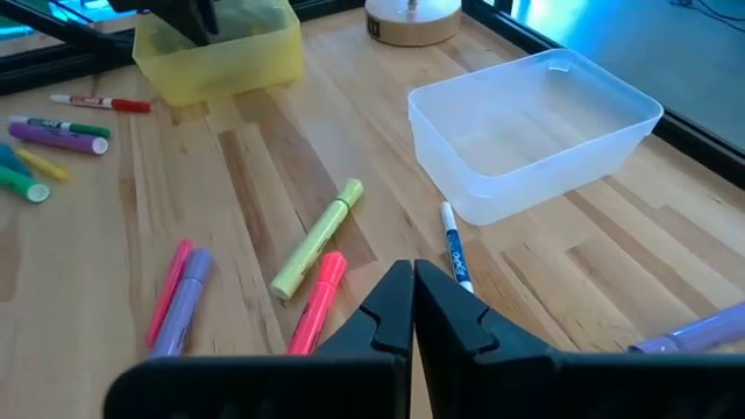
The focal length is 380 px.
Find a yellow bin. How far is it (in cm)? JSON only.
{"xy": [194, 75], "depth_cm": 42.9}
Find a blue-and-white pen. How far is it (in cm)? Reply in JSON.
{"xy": [446, 210], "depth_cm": 32.2}
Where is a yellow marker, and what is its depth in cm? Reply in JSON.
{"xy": [55, 172], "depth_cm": 37.7}
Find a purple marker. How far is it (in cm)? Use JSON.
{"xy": [169, 342], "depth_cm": 24.9}
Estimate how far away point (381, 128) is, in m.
0.410
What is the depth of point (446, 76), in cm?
47.3
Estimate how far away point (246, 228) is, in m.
0.329
